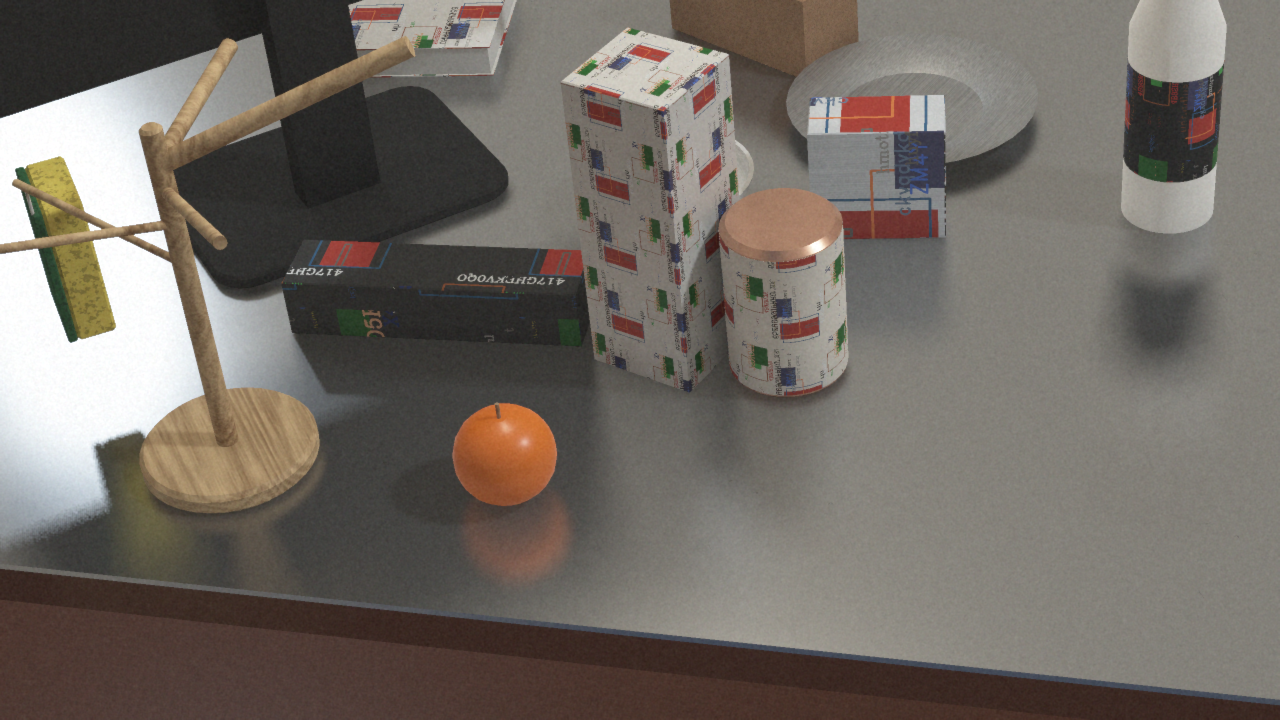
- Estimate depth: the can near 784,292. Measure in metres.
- 1.4 m
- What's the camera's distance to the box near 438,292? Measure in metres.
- 1.5 m
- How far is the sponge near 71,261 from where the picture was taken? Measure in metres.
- 1.4 m
